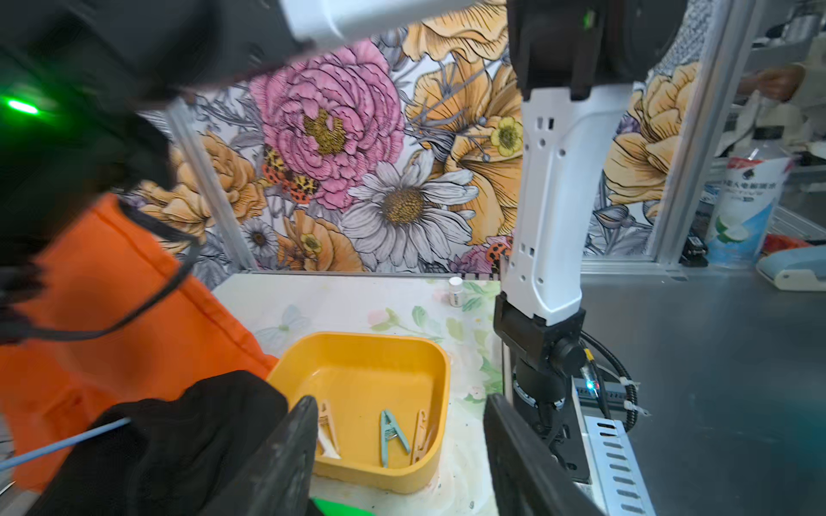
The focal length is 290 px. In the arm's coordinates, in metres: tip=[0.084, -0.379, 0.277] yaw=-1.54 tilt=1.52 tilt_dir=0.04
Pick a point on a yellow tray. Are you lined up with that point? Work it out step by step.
Yellow tray: at (371, 373)
Going straight down, the gripper lands: below the image
Error right in the image ≈ -0.097 m
Error up in the image ≈ 0.242 m
Image right, in the arm's axes = (cos(yaw), sin(yaw)) = (cos(-1.54), sin(-1.54)) = (0.031, -1.000)
Image up, in the arm's axes = (-sin(yaw), cos(yaw)) = (1.000, 0.031)
Move = error right · image right + error up · image up = -0.097 · (0.031, -1.000) + 0.242 · (1.000, 0.031) = (0.239, 0.105) m
Target = tip + move = (0.084, -0.379) + (0.239, 0.105) = (0.323, -0.274) m
Length of the move = √(0.239² + 0.105²) = 0.261 m
Lined up (within 0.02 m)? 0.261 ≥ 0.02, so no
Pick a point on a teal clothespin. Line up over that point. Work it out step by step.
Teal clothespin: at (391, 431)
Going straight down, the gripper lands: below the image
Error right in the image ≈ -0.060 m
Error up in the image ≈ 0.152 m
Image right, in the arm's axes = (cos(yaw), sin(yaw)) = (cos(-1.54), sin(-1.54)) = (0.031, -1.000)
Image up, in the arm's axes = (-sin(yaw), cos(yaw)) = (1.000, 0.031)
Move = error right · image right + error up · image up = -0.060 · (0.031, -1.000) + 0.152 · (1.000, 0.031) = (0.150, 0.065) m
Target = tip + move = (0.084, -0.379) + (0.150, 0.065) = (0.234, -0.314) m
Length of the move = √(0.150² + 0.065²) = 0.163 m
Lined up before moving (within 0.02 m)? 0.163 ≥ 0.02, so no
